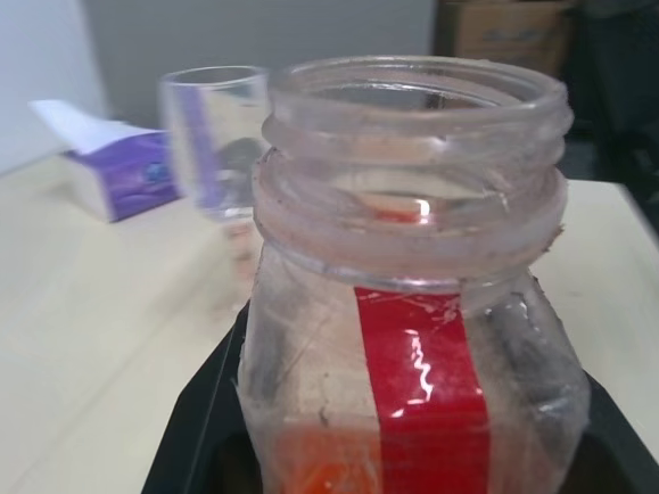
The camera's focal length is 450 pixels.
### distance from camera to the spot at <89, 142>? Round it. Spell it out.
Forty-nine centimetres

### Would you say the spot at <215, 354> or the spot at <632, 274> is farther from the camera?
The spot at <632, 274>

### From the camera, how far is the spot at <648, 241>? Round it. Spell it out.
Forty-two centimetres

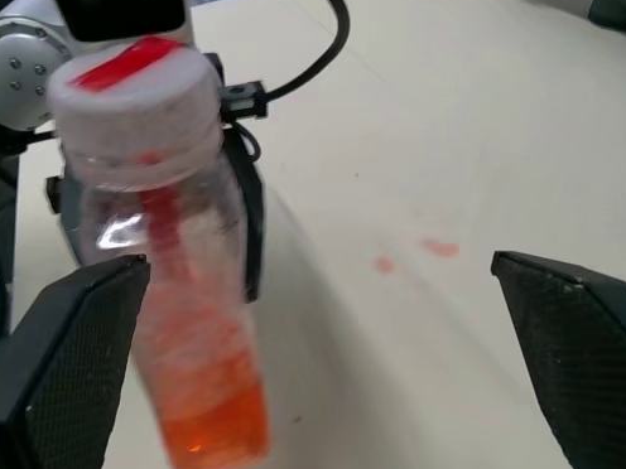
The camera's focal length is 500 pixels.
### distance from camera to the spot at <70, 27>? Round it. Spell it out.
Sixteen centimetres

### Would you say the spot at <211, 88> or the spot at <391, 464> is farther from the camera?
The spot at <391, 464>

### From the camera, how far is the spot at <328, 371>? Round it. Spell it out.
Thirty centimetres

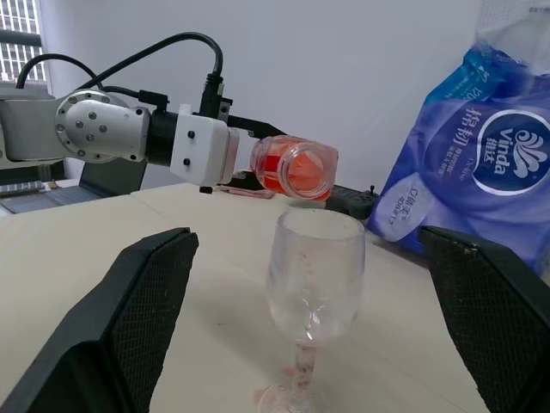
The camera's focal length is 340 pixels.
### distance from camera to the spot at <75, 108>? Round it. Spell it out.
Twenty-five centimetres

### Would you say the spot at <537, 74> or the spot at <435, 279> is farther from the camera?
The spot at <537, 74>

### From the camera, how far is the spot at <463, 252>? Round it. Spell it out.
Eight centimetres

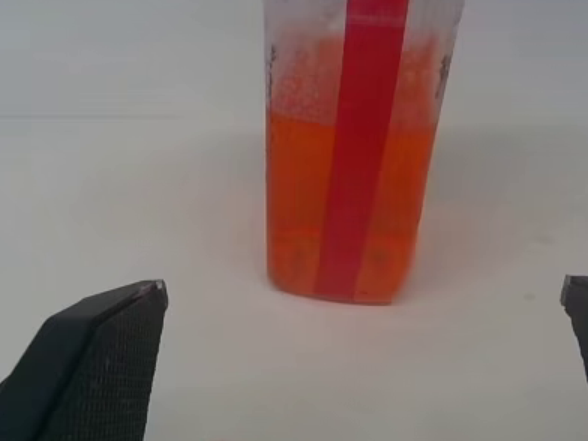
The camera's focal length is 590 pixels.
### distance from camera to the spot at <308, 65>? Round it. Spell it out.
Thirteen centimetres

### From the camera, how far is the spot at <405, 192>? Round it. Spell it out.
Fifteen centimetres

